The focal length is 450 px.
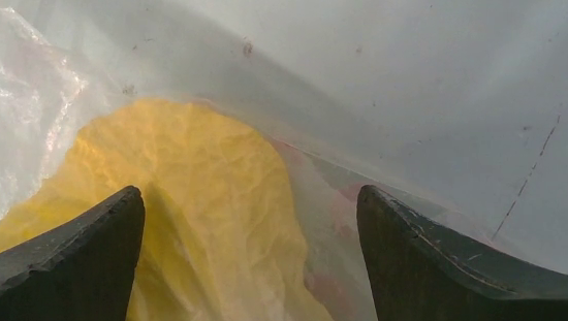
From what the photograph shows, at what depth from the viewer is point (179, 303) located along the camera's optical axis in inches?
5.42

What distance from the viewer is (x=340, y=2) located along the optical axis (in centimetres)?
16.2

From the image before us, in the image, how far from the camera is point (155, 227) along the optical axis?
0.146m

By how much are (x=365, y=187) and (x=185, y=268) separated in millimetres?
63

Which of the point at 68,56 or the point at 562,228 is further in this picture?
the point at 68,56

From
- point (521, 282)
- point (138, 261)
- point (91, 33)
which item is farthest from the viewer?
point (91, 33)

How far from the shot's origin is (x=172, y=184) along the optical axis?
0.487 feet

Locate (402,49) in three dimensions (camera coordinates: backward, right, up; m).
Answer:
(-0.154, 0.040, 0.038)

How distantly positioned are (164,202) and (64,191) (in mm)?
43

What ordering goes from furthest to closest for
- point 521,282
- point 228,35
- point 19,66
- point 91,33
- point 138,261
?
point 19,66 > point 91,33 > point 228,35 > point 138,261 > point 521,282

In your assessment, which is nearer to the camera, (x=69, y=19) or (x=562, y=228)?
(x=562, y=228)

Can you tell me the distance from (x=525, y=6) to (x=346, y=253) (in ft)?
0.330

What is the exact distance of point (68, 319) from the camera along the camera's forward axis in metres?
0.088

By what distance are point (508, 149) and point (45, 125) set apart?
22.9 centimetres

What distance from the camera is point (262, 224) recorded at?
0.487 ft

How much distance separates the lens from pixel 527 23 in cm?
13.7

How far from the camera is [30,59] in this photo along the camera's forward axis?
24.5cm

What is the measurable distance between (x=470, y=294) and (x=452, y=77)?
0.299 feet

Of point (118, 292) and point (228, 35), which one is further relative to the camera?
point (228, 35)

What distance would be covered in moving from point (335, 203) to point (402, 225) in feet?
0.211

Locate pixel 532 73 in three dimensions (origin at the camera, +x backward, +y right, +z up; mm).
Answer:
(-138, 75, 26)

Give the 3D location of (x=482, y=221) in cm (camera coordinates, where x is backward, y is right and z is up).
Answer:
(-14.9, 6.4, -2.0)

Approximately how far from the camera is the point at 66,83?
23.3 centimetres
